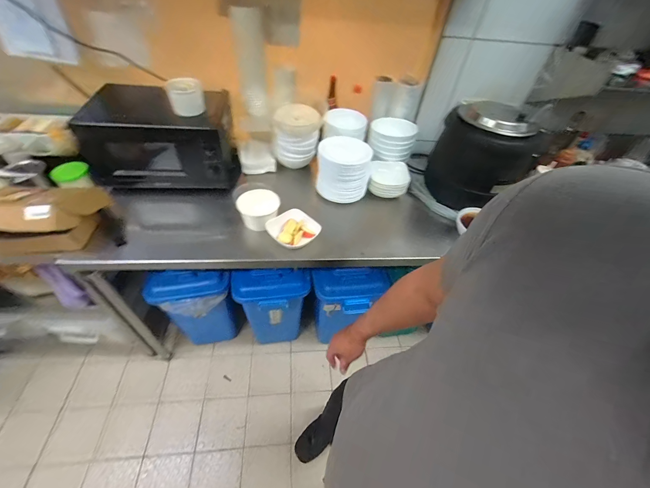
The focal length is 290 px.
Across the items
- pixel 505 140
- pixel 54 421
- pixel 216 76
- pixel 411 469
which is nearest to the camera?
pixel 411 469

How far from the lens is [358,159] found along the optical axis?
1.08 metres

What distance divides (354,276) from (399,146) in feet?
2.01

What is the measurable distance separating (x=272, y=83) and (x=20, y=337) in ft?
6.29

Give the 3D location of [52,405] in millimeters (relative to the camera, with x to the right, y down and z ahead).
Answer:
(-1434, 850, 1501)

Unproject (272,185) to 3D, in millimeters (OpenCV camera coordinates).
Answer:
(-238, -263, 1294)

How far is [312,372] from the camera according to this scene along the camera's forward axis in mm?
1680

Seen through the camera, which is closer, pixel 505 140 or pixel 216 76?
pixel 505 140

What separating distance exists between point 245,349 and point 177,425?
48.0 cm

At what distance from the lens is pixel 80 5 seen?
1.03m

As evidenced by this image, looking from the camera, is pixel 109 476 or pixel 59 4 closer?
pixel 59 4

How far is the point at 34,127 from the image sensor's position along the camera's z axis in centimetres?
129.0

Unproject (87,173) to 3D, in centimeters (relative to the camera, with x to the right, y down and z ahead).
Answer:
(-90.8, -27.1, 109.3)

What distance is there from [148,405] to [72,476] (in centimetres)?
36.5

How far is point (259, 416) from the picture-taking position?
4.898ft

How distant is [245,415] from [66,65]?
1739 mm

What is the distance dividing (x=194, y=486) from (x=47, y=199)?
1.33m

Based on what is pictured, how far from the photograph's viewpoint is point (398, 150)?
1.27 meters

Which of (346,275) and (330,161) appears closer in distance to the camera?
(330,161)

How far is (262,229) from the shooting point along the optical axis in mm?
1027

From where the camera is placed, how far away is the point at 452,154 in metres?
1.08

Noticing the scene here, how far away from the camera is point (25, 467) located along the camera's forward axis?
1339 mm

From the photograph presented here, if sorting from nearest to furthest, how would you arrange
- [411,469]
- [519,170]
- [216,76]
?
[411,469] < [519,170] < [216,76]
